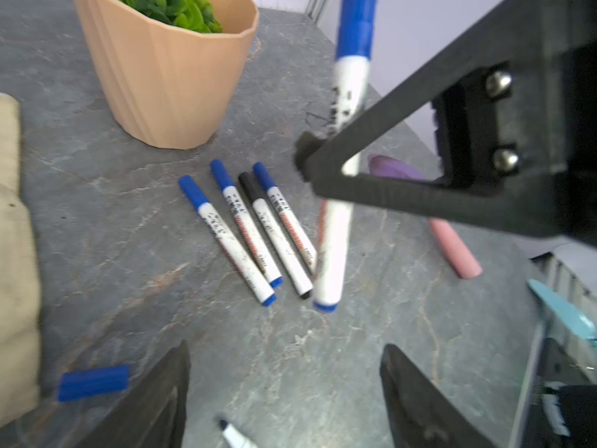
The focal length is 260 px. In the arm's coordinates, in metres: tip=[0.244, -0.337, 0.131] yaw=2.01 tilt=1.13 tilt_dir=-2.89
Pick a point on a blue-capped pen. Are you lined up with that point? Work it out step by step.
Blue-capped pen: at (349, 93)
Spot straight below the gripper: (216, 390)
Offset right in the picture ≈ 0.005 m
Offset up in the picture ≈ 0.077 m
Picture right, in the arm's axes = (cos(yaw), sin(yaw)) = (cos(2.01), sin(2.01)) = (-0.425, 0.905)
Picture up, in the arm's axes = (-sin(yaw), cos(yaw)) = (-0.905, -0.425)
Move = offset right * picture right + offset up * picture up = 0.005 * (-0.425, 0.905) + 0.077 * (-0.905, -0.425) = (-0.072, -0.028) m
Goal = tip + move = (0.244, -0.337) + (-0.072, -0.028) = (0.172, -0.365) m
Distance to move = sqrt((-0.072)^2 + (-0.028)^2) = 0.077 m
Lined up (within 0.02 m)? 0.077 >= 0.02, so no
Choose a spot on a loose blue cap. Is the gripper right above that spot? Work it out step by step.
Loose blue cap: at (94, 383)
Spot straight below the gripper: (216, 390)
Offset right in the picture ≈ -0.075 m
Offset up in the picture ≈ 0.001 m
Picture right, in the arm's axes = (cos(yaw), sin(yaw)) = (cos(2.01), sin(2.01)) = (-0.425, 0.905)
Picture up, in the arm's axes = (-sin(yaw), cos(yaw)) = (-0.905, -0.425)
Move = offset right * picture right + offset up * picture up = -0.075 * (-0.425, 0.905) + 0.001 * (-0.905, -0.425) = (0.031, -0.068) m
Goal = tip + move = (0.244, -0.337) + (0.031, -0.068) = (0.275, -0.405) m
Distance to move = sqrt(0.031^2 + (-0.068)^2) = 0.075 m
Lined up (within 0.02 m)? 0.075 >= 0.02, so no
